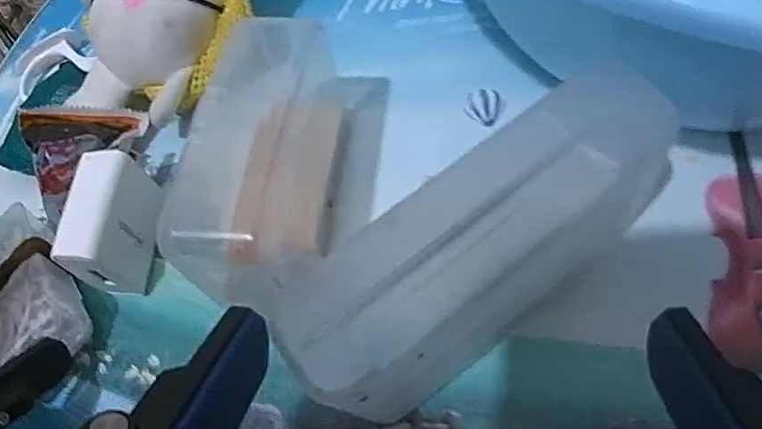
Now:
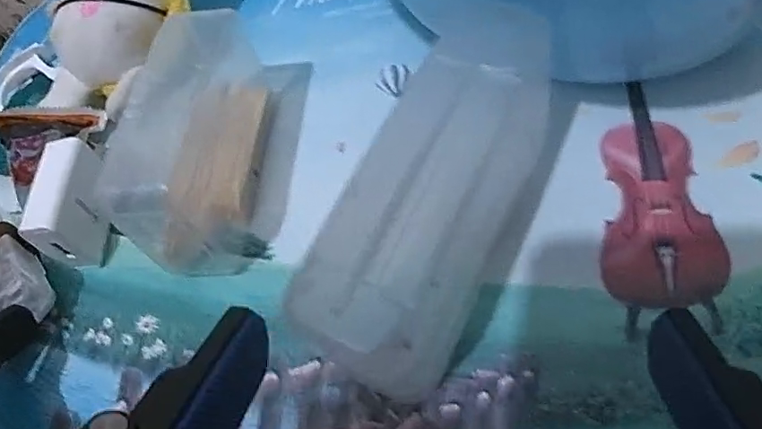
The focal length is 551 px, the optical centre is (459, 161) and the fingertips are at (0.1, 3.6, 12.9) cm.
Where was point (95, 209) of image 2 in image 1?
[139, 232]
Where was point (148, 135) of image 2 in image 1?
[211, 159]
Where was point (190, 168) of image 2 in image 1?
[258, 198]
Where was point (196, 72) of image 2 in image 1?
[265, 87]
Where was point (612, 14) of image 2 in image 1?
[733, 70]
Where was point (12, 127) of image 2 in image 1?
[40, 128]
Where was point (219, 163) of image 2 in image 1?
[290, 193]
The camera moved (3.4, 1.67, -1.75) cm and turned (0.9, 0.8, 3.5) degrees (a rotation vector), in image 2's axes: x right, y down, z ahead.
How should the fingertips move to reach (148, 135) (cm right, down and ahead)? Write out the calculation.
Match in image 1: (211, 159)
Lens distortion: too large to triangulate
Estimated depth ≈ 15.7 cm
Right of the camera ≈ -10.0 cm
Down from the camera ≈ -0.8 cm
Offset = (right, down, depth) − fingertips = (-10.0, -0.8, 15.7) − (0.1, 3.6, 12.9) = (-10.1, -4.4, 2.8) cm
Would the fingertips close on that exact spot? no
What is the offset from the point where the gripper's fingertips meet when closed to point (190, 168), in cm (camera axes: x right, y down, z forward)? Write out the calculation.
Match in image 1: (258, 198)
Lens distortion: too large to triangulate
Estimated depth ≈ 16.2 cm
Right of the camera ≈ -8.7 cm
Down from the camera ≈ 0.2 cm
Offset = (right, down, depth) − fingertips = (-8.7, 0.2, 16.2) − (0.1, 3.6, 12.9) = (-8.8, -3.4, 3.3) cm
Would the fingertips close on that exact spot? no
